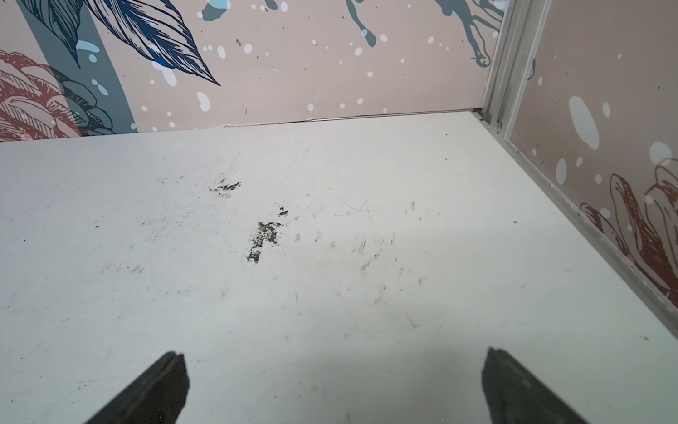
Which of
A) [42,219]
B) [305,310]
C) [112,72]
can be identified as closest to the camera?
[305,310]

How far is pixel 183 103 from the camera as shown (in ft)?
1.500

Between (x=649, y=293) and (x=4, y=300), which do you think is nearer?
(x=4, y=300)

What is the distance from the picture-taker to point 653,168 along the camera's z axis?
0.880ft

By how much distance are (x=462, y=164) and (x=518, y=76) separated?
187 millimetres

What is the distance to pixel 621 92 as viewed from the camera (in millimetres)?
288

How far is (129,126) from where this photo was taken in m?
0.471

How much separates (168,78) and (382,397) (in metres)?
0.469

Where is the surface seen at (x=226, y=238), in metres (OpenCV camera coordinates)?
(-0.103, 0.022, 0.283)

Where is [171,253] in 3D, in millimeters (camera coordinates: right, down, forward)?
(-148, 33, 271)

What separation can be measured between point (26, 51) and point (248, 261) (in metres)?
0.450

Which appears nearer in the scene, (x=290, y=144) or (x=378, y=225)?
(x=378, y=225)

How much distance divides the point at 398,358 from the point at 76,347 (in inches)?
8.57

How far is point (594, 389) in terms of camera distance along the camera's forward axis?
0.187 meters

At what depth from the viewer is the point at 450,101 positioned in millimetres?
483

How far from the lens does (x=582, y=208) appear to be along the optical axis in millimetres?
355

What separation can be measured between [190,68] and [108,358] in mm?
368

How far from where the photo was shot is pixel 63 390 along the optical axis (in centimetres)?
19.5

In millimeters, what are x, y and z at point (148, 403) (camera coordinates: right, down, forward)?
(-47, 44, 79)

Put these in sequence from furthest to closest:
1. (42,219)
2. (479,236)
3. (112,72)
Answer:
(112,72)
(42,219)
(479,236)

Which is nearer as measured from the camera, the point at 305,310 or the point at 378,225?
the point at 305,310

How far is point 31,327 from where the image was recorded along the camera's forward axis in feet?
0.737

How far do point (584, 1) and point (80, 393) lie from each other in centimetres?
54.1
